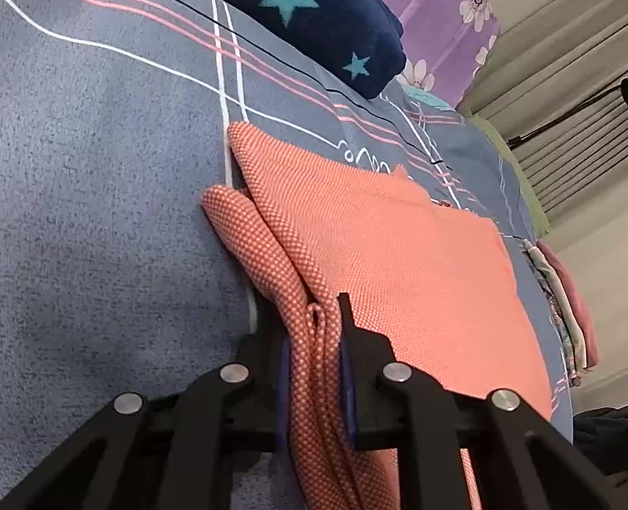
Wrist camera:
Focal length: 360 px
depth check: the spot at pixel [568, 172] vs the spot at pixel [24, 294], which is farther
spot at pixel [568, 172]
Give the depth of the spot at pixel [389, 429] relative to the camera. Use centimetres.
6.9
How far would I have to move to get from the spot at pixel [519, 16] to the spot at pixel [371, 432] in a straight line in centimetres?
192.9
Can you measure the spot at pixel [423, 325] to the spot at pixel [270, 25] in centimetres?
29.5
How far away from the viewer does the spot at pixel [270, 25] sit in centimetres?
28.5
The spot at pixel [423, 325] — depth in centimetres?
16.8
